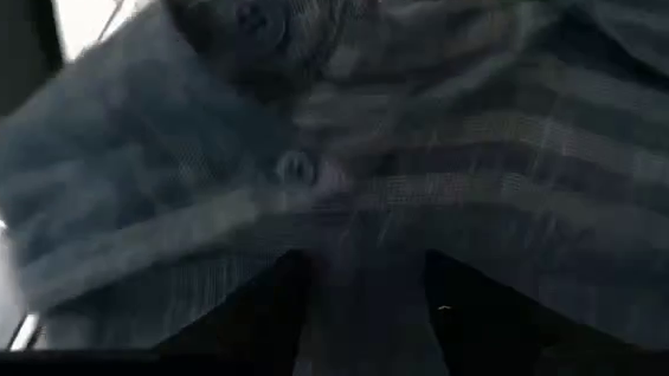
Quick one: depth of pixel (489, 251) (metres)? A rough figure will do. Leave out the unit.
0.11
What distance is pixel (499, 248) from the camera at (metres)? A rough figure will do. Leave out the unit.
0.11
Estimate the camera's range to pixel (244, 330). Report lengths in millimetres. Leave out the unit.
64
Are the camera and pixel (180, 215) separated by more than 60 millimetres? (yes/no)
Yes.
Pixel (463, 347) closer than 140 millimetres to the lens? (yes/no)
Yes.
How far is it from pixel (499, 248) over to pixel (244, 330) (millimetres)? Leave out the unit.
78
